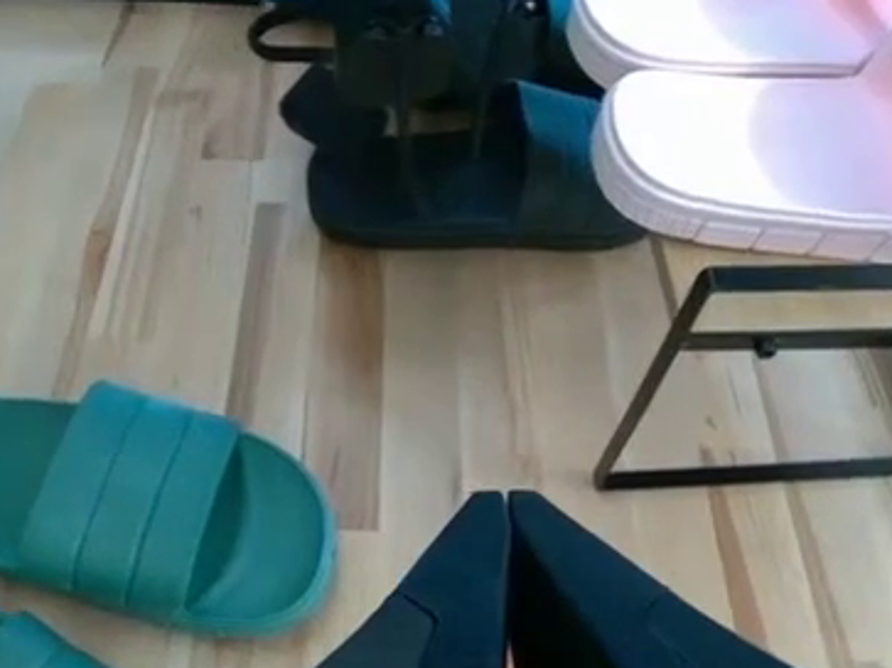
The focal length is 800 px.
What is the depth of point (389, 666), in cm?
6.1
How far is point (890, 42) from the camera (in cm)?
34.2
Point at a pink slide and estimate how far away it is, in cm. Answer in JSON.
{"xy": [792, 13], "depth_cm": 37.9}
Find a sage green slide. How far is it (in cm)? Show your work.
Pixel: (114, 497)
Opposite edges: (48, 588), (107, 383)
Apparent size = √((107 - 48)² + (588 - 383)²) = 213 px
Actual size ≈ 9.8 cm
Depth = focal length · actual size / apparent size = 800 · 9.8 / 213 = 36.8 cm
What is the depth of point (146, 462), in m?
0.368
